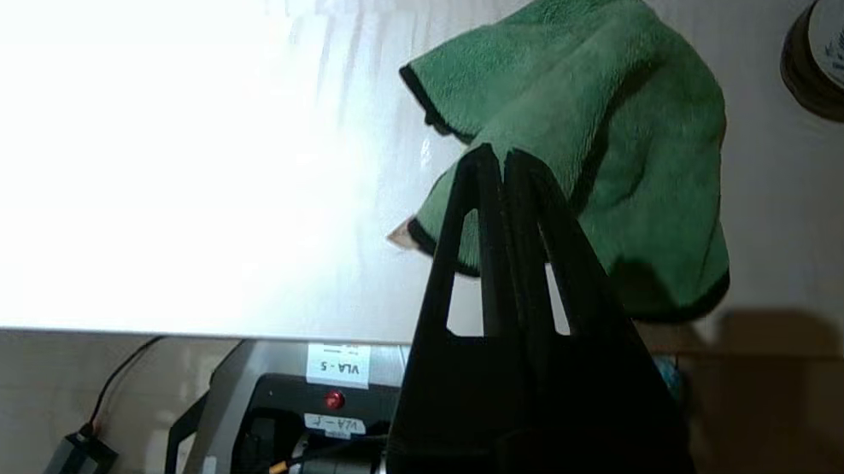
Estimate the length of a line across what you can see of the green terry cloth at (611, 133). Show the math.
True size ~ 17.1 cm
Edges: (496, 24), (723, 241)
Size in pixels = sqrt((723 - 496)**2 + (241 - 24)**2) = 314 px
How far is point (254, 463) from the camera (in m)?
0.804
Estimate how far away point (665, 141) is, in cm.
28.6
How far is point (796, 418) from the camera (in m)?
0.298
